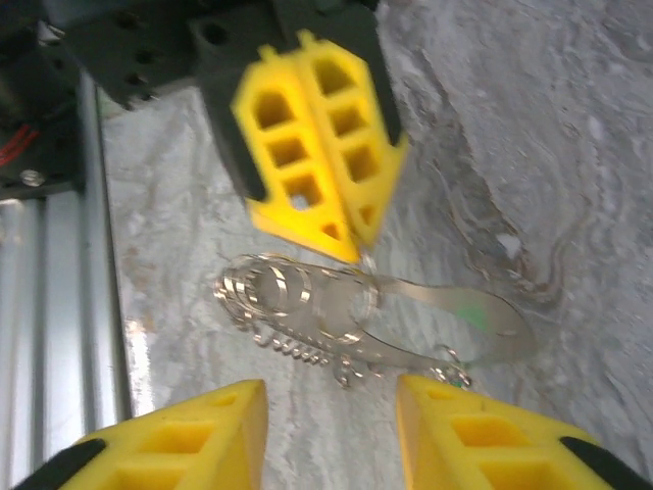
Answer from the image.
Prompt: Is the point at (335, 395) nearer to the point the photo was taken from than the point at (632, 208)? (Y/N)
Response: Y

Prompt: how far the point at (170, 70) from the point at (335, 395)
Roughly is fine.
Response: Approximately 205 millimetres

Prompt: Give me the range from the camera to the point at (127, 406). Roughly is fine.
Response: Approximately 246 millimetres

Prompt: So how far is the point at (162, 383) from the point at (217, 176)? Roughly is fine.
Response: Approximately 169 millimetres

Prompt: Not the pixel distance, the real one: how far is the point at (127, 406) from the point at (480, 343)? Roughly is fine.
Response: Approximately 234 millimetres

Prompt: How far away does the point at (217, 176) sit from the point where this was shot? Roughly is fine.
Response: Approximately 336 millimetres

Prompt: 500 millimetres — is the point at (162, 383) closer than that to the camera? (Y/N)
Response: Y

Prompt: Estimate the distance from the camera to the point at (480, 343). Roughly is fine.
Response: Approximately 274 millimetres

